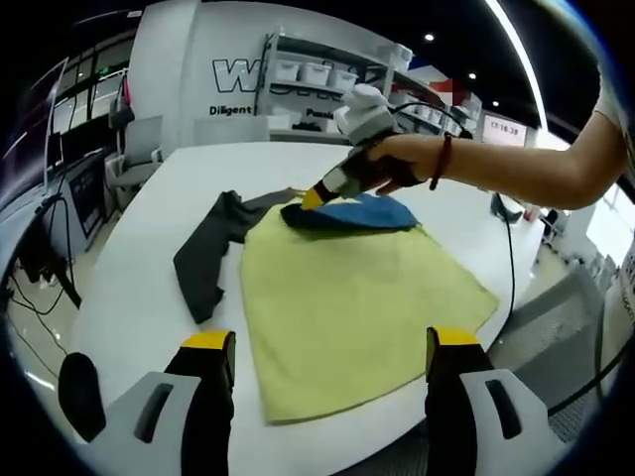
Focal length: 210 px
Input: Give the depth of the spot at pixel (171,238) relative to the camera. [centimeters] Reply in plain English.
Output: It's about 28cm away.
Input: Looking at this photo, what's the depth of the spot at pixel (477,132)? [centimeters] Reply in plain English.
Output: The camera is 361cm from the spot at pixel (477,132).
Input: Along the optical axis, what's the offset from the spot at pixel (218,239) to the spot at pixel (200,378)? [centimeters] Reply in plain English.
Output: I'd say -21cm.
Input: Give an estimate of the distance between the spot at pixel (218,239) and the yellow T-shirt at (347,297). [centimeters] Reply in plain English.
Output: 19cm
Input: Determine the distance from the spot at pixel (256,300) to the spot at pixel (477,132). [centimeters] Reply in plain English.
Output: The distance is about 580cm.
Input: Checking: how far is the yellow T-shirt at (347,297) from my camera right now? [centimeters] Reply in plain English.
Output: Estimated at 24cm.
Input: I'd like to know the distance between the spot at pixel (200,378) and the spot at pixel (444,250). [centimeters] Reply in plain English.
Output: approx 42cm
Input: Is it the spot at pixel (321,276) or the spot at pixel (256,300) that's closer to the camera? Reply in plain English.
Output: That's the spot at pixel (256,300).
